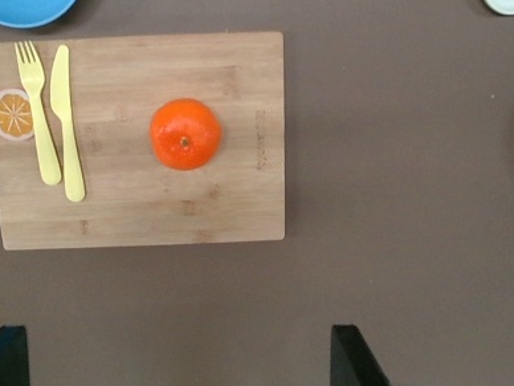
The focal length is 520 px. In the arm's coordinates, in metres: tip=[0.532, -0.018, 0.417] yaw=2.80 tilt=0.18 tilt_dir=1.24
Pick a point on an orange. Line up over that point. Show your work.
Orange: pixel (187, 130)
Spot straight below the gripper: (202, 105)
Error right in the picture ≈ -0.015 m
Error up in the picture ≈ -0.020 m
Picture right, in the arm's axes = (cos(yaw), sin(yaw)) = (cos(2.80), sin(2.80)) = (-0.942, 0.335)
Picture up, in the arm's axes = (-sin(yaw), cos(yaw)) = (-0.335, -0.942)
Move = error right × picture right + error up × picture up = -0.015 × (-0.942, 0.335) + (-0.020) × (-0.335, -0.942) = (0.021, 0.014) m
New position = tip + move = (0.532, -0.018) + (0.021, 0.014) = (0.553, -0.004) m
Distance to move = √(0.021² + 0.014²) = 0.025 m
Lined up before the move (within 0.02 m)? 0.025 ≥ 0.02, so no
